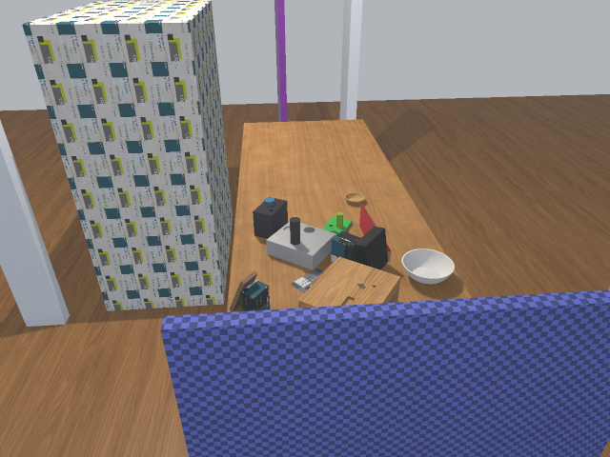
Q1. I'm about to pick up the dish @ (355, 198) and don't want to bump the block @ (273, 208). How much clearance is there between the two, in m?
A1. 0.203

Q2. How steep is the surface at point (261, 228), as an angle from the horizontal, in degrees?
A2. 90

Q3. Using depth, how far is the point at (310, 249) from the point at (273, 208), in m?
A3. 0.172

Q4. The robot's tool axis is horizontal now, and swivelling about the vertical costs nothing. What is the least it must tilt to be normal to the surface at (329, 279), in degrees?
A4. 90

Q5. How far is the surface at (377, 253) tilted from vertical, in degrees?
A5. 11

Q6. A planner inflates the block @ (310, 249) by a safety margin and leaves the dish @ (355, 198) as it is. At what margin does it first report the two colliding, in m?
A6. 0.216

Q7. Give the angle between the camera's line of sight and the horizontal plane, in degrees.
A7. 31

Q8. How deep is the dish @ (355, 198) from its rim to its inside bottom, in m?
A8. 0.014

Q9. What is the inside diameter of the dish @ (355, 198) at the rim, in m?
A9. 0.054

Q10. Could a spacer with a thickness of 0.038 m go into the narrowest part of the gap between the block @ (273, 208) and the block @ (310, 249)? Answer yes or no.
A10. No

